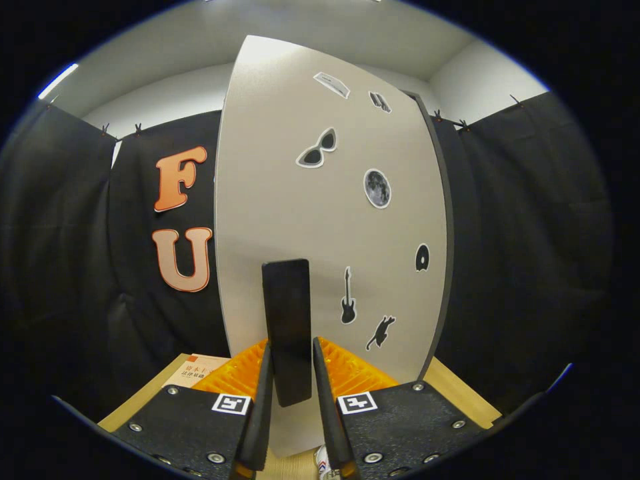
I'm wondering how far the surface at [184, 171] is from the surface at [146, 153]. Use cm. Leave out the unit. 30.4
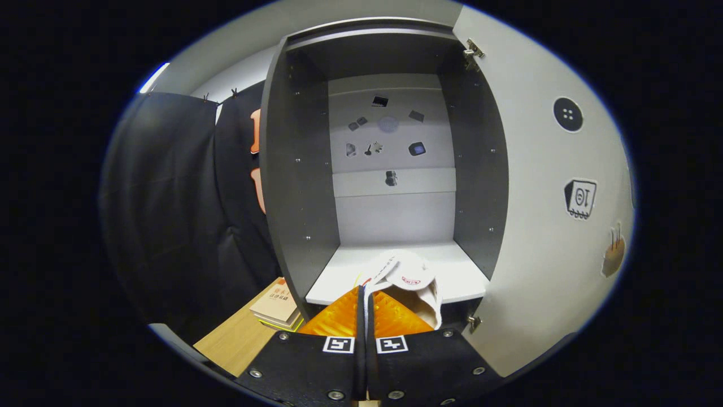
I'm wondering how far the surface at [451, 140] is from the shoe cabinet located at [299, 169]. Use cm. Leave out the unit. 41.9
